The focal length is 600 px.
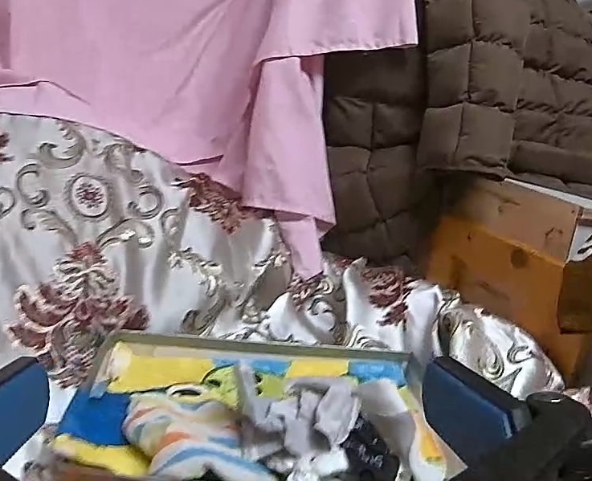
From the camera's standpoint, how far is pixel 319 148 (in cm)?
90.2

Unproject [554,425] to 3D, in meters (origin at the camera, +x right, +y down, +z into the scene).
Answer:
(0.044, 0.031, 0.091)

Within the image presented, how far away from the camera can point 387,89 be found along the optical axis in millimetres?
907

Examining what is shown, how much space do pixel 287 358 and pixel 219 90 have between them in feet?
1.91

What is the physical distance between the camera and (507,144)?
0.78 meters

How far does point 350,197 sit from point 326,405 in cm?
45.7

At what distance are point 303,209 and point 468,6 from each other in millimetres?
389

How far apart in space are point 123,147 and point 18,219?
8.72 inches

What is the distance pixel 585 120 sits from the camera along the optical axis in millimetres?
915

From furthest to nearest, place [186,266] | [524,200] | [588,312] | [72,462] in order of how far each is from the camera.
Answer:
[524,200], [186,266], [588,312], [72,462]

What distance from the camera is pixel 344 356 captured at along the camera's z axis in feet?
2.28

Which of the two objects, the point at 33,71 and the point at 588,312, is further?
the point at 33,71

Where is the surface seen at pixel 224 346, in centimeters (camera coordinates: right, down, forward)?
(-8.0, 12.1, 67.6)

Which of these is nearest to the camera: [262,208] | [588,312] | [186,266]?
[588,312]

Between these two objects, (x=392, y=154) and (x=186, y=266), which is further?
(x=392, y=154)

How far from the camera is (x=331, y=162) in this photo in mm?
924

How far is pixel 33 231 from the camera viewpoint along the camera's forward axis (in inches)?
25.42

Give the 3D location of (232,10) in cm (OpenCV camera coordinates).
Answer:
(-11.6, -43.7, 108.6)

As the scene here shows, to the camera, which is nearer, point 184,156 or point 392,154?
point 392,154

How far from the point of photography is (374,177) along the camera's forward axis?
35.32 inches

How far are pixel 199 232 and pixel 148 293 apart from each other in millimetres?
113

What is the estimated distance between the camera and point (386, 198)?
0.89 meters

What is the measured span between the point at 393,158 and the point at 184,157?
392mm
